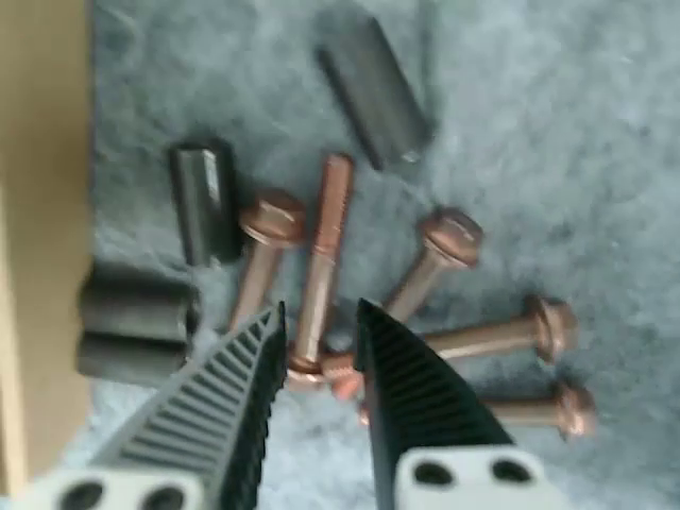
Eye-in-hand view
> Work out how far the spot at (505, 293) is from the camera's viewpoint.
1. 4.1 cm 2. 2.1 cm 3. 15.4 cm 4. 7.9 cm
3
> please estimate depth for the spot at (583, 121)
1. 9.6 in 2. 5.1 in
2
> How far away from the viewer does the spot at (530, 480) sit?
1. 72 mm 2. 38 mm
1
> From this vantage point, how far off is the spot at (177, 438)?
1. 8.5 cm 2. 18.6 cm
1
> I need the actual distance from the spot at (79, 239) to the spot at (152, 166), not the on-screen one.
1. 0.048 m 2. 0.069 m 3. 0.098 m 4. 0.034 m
4
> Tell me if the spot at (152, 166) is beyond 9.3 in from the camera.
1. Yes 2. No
2
